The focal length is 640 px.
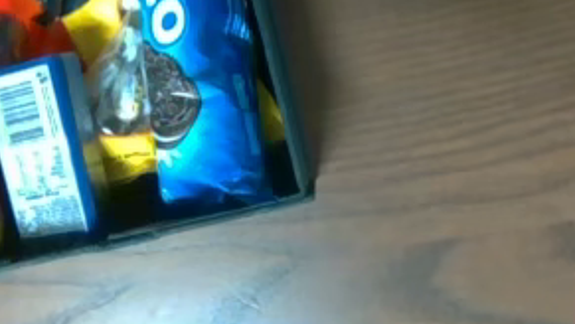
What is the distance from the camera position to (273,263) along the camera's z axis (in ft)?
1.050

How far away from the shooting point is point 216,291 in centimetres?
32.2

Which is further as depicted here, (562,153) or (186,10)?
(562,153)

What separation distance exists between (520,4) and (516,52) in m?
0.024

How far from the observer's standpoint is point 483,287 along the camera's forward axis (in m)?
0.315

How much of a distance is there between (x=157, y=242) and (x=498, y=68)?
188 mm

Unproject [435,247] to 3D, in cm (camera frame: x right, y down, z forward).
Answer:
(7.0, 4.0, 31.6)

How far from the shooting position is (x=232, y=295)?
322 millimetres

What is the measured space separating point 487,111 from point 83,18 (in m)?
0.194

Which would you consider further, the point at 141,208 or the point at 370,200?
the point at 370,200

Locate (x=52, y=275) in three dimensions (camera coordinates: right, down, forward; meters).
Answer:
(-0.118, 0.056, 0.326)

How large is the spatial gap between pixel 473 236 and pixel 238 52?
15.1cm

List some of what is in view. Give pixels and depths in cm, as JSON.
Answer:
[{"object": "container", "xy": [38, 247], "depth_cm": 25.8}]

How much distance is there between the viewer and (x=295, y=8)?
0.316 m

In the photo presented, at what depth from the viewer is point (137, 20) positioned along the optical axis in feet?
0.875

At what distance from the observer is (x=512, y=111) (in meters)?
0.312

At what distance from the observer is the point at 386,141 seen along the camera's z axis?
12.43 inches

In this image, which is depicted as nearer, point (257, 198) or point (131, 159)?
point (257, 198)
